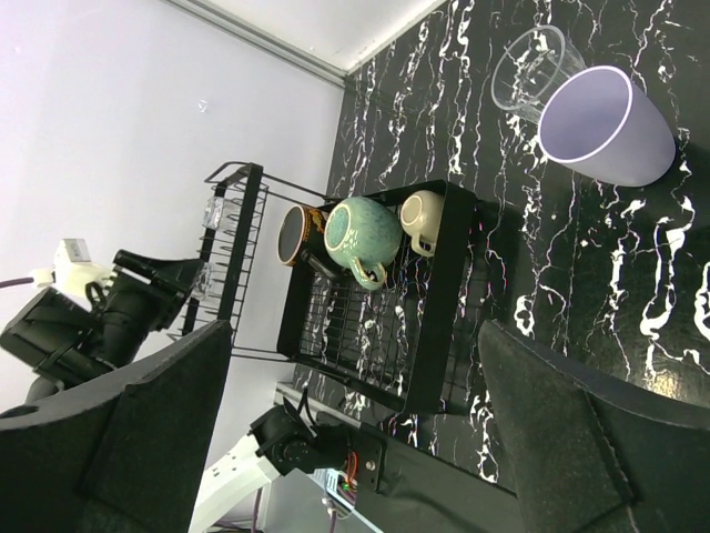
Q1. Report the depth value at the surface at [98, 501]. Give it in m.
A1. 0.07 m

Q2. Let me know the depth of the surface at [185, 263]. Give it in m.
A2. 0.59 m

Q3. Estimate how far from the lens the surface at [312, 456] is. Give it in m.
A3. 0.62 m

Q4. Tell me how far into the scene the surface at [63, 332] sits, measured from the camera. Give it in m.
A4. 0.44 m

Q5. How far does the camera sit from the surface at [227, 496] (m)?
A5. 0.59 m

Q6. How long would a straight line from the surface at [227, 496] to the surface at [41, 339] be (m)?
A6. 0.32 m

